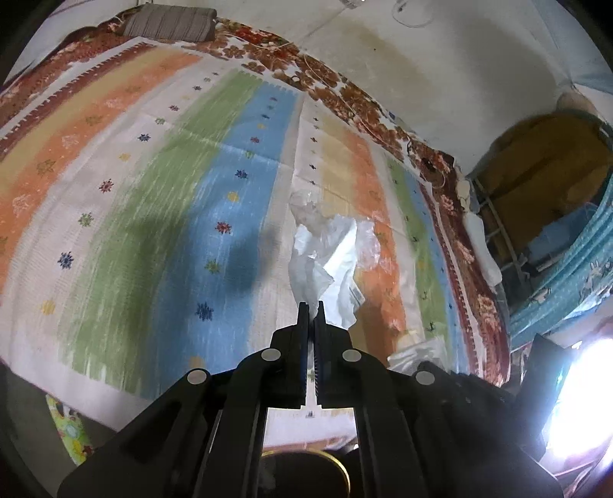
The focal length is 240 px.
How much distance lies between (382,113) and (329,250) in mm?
1032

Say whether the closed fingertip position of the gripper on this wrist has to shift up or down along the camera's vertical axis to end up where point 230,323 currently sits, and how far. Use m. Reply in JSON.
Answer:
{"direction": "down", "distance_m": 0.046}

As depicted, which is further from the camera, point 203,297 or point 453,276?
point 453,276

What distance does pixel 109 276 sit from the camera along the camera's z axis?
18.9 cm

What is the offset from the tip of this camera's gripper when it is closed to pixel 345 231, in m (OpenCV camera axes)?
(0.026, -0.051, 0.043)

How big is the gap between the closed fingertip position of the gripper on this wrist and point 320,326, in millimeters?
31

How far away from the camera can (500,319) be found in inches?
27.35

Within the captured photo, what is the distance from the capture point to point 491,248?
0.944m

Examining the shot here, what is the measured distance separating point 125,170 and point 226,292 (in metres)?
0.233

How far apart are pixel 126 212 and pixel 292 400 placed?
0.971 ft

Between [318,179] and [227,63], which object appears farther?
[227,63]

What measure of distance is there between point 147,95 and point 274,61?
55.6 cm

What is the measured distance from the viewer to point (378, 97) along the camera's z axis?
2.990ft

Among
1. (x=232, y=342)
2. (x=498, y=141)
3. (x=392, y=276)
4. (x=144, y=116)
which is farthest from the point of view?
(x=498, y=141)

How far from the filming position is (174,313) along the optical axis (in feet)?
0.715

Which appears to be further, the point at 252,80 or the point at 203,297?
the point at 252,80

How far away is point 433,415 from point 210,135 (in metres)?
0.468

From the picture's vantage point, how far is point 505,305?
76.1 cm

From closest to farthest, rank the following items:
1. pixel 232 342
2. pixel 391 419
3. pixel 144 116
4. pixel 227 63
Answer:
1. pixel 391 419
2. pixel 232 342
3. pixel 144 116
4. pixel 227 63

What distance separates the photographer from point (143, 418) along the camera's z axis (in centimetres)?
4.2

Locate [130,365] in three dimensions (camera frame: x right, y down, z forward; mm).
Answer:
(-180, 112, 164)

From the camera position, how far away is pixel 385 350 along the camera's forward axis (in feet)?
1.194

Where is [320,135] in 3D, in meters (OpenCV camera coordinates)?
(0.028, -0.316, 0.578)

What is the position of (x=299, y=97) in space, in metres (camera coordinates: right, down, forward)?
(-0.033, -0.494, 0.628)

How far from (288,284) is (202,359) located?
0.505 feet

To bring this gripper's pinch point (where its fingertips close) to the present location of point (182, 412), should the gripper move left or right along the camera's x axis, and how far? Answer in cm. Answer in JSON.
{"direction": "left", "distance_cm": 3.6}

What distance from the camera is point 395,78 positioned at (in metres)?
0.813
